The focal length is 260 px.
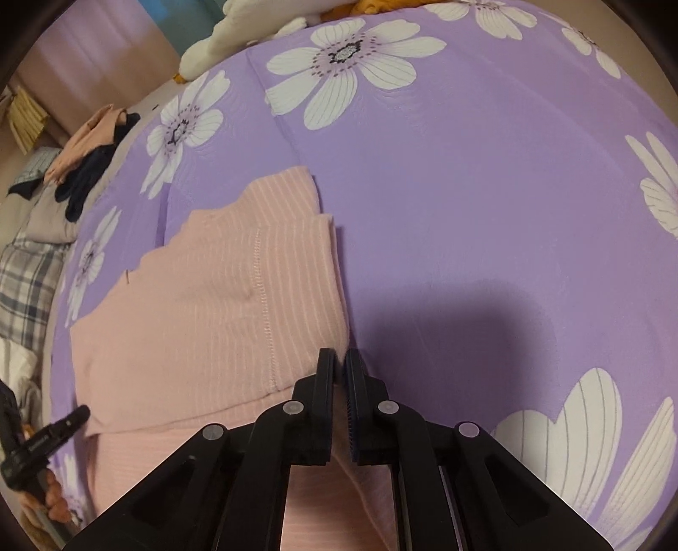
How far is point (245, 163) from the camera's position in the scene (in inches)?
8.76

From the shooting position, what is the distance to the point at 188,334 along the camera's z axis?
0.15m

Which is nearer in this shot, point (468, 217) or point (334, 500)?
point (334, 500)

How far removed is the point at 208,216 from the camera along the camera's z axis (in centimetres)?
19.8

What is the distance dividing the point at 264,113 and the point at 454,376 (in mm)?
311

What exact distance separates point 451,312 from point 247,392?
0.347 feet

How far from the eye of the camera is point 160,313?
0.17 metres

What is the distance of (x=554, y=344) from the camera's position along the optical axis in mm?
87

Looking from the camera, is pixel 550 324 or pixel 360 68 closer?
pixel 550 324

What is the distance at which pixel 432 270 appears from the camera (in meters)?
0.12

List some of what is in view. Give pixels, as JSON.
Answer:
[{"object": "plaid fabric", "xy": [26, 288]}]

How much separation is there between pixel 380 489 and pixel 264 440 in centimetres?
6.2

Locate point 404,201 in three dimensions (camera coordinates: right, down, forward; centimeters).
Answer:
(3.8, -5.2, 14.2)

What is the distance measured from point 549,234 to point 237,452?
0.17 m

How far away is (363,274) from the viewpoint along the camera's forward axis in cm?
13.5

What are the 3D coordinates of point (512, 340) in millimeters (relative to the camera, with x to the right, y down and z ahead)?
(78, 22, 97)

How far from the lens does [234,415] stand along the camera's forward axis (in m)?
0.12
